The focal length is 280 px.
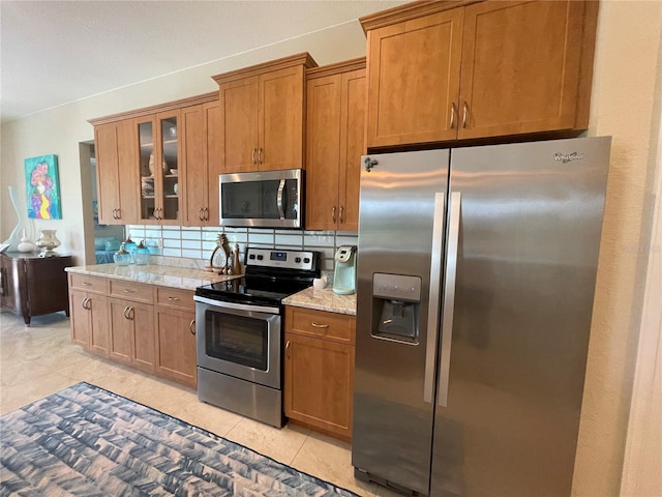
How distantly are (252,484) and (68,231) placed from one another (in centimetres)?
425

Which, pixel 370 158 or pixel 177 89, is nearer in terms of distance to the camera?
pixel 370 158

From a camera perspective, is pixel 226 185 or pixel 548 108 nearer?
pixel 548 108

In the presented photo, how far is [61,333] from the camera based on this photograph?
3.38 meters

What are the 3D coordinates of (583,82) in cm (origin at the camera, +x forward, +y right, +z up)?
(115, 105, 69)

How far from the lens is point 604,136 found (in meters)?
1.07

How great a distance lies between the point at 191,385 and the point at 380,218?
2028mm

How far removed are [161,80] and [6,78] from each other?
163 cm

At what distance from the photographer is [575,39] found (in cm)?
113

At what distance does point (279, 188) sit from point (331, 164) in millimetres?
409

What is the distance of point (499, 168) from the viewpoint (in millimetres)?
1140

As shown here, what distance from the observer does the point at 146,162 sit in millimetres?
2689

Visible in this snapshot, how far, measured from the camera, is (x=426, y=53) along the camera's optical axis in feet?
4.44

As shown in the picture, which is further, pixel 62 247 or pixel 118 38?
pixel 62 247

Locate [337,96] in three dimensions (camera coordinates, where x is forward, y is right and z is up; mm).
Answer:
(1841, 45, 1010)

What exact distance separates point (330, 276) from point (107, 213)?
252cm

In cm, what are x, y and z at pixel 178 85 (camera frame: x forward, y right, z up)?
(284, -157, 168)

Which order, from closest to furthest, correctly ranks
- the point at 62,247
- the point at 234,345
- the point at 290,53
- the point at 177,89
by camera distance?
1. the point at 234,345
2. the point at 290,53
3. the point at 177,89
4. the point at 62,247

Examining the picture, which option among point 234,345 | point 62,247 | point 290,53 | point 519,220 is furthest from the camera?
point 62,247

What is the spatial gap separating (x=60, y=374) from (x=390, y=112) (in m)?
3.52

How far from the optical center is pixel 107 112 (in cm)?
332

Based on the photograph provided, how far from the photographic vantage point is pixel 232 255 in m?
2.58

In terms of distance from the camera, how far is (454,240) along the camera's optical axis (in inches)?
47.4
